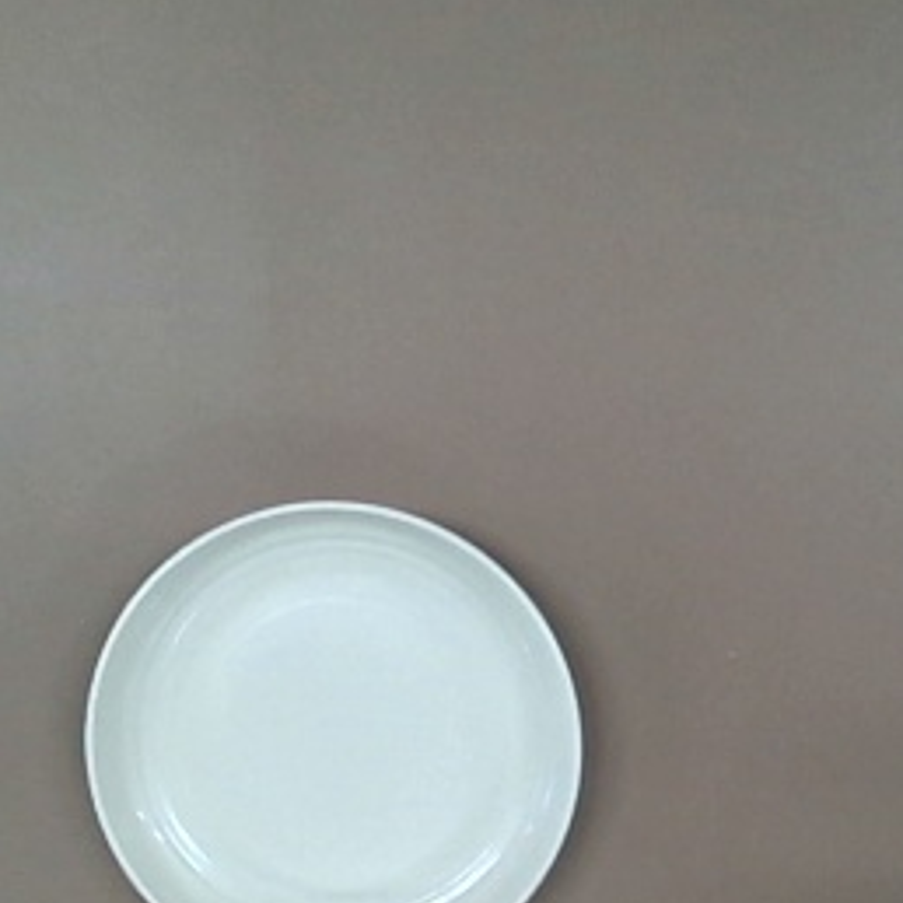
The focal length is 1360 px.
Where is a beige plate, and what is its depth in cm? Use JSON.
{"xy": [334, 740], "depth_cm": 56.0}
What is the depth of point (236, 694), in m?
0.557
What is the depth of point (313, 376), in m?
0.542
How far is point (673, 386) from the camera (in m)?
0.540
